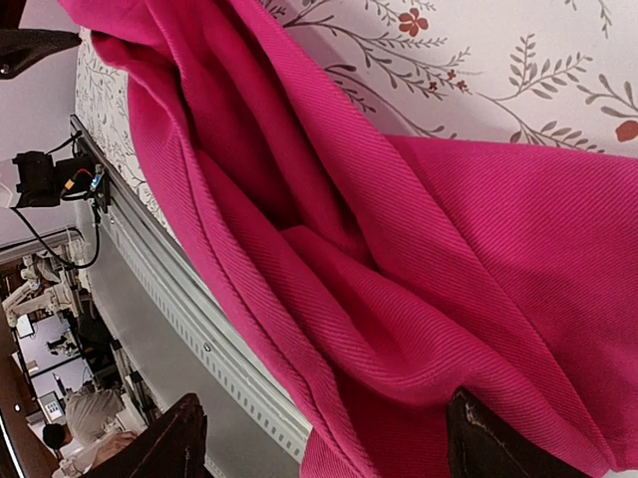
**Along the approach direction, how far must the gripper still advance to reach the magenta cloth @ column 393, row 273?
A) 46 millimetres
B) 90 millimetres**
A

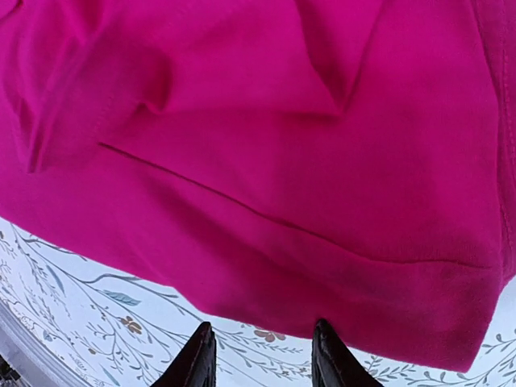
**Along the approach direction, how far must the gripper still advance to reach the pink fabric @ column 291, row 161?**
14 millimetres

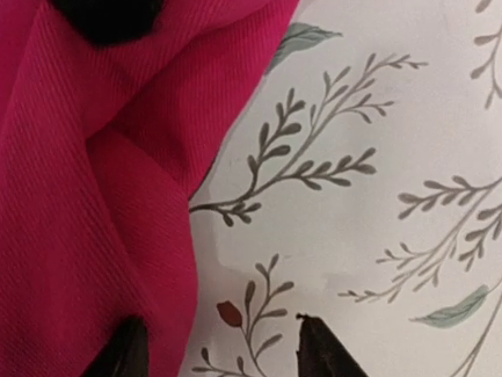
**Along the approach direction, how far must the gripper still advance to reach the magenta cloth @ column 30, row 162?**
12 millimetres

